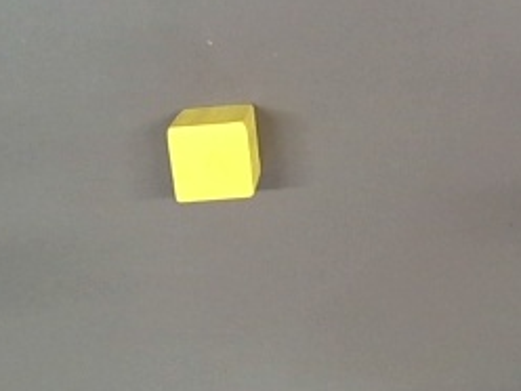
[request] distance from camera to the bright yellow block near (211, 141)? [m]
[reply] Roughly 0.495 meters.
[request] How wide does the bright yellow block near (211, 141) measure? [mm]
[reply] About 53 millimeters across.
